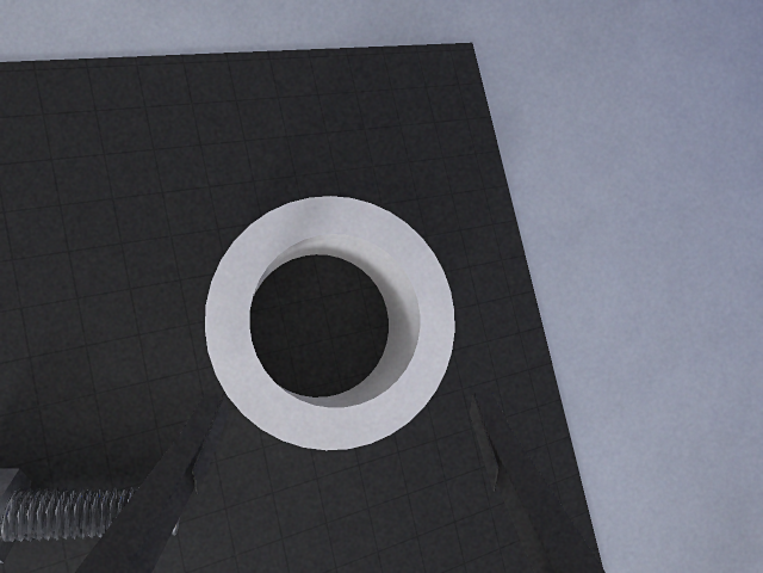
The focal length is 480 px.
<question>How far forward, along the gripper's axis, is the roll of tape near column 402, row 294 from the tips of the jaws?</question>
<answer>Approx. 7.4cm.</answer>
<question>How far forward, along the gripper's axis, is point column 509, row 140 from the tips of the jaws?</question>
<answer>Approx. 17.6cm.</answer>
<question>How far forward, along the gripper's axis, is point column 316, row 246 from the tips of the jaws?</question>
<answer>Approx. 8.5cm.</answer>
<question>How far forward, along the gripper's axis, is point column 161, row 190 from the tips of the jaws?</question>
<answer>Approx. 10.3cm.</answer>
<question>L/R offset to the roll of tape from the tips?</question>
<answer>Looks like 2.4cm to the right.</answer>
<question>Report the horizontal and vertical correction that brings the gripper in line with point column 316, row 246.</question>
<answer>Shift it 1.8cm to the left and 2.9cm up.</answer>
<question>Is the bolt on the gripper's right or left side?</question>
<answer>left</answer>
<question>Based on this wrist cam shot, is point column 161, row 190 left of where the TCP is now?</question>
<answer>yes</answer>
